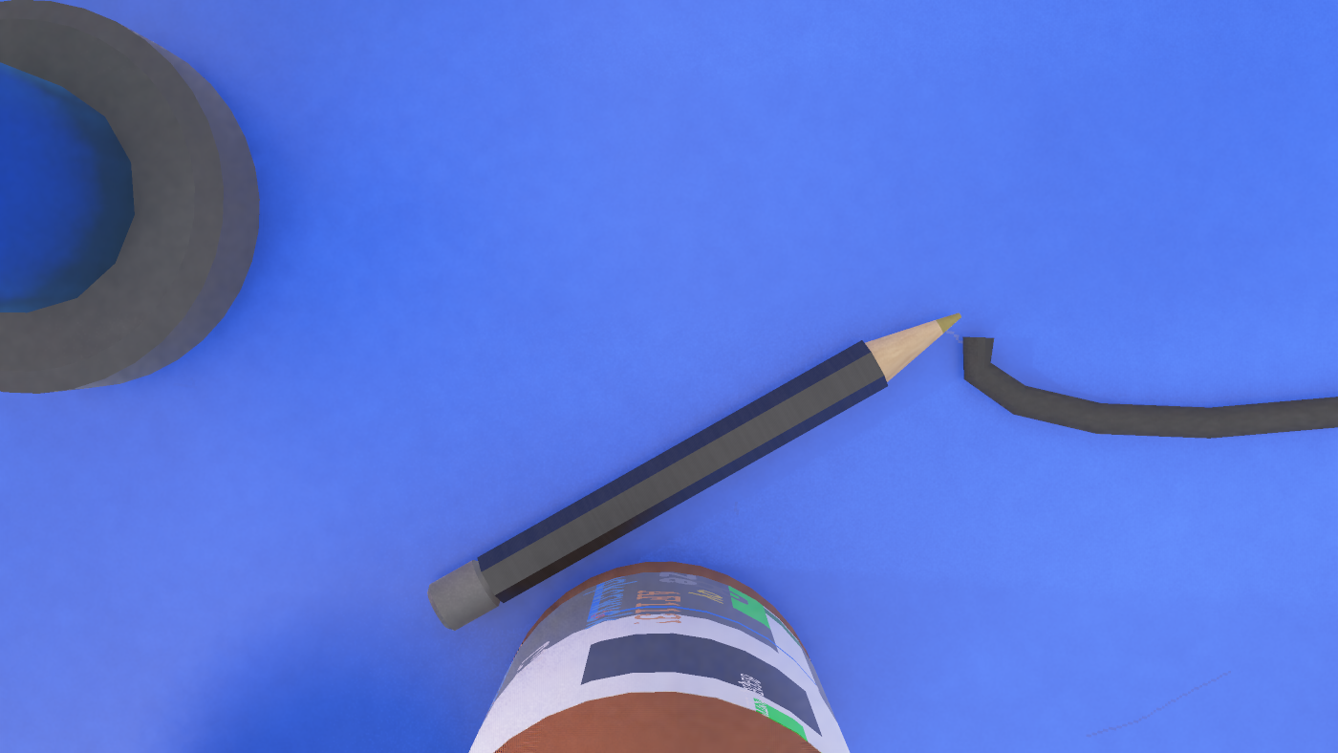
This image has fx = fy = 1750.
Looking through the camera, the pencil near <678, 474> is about 33 cm away.
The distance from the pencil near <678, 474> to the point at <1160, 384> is 10 cm.
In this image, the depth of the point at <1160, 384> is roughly 34 cm.
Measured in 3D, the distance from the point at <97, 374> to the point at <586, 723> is 14 cm.
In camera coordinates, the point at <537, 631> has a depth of 32 cm.
